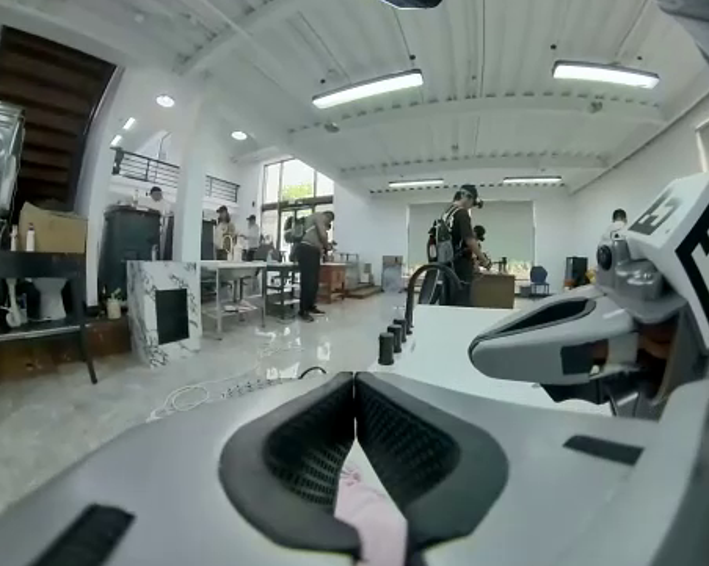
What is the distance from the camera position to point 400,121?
106.53 inches

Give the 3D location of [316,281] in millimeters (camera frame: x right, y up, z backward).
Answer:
(-563, 19, -3452)

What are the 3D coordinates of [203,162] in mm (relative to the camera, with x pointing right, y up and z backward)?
(-1621, 1259, -2072)

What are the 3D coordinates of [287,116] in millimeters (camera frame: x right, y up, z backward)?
(-959, 2363, -2841)

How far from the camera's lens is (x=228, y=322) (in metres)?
2.849

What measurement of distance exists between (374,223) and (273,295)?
120.09 inches

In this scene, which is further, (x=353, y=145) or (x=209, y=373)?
(x=353, y=145)

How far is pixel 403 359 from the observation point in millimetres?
728

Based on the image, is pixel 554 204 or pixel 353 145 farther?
pixel 554 204

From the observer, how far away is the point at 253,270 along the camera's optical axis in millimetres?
2699

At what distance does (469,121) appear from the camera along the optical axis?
2763 mm

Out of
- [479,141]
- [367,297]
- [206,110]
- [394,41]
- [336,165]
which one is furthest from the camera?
[367,297]

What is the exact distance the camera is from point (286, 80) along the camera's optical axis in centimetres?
208.6

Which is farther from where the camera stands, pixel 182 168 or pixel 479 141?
pixel 479 141

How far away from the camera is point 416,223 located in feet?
17.277

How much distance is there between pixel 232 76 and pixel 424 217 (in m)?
4.516

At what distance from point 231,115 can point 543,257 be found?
6.630m

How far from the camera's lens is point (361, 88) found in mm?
1862

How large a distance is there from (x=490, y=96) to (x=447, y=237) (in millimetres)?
2030

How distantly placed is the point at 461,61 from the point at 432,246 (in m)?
1.974

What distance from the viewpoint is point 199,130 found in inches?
76.66

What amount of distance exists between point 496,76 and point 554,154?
2.649 meters

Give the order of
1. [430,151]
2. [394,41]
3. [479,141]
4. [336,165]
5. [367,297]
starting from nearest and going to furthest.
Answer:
[394,41]
[479,141]
[430,151]
[336,165]
[367,297]
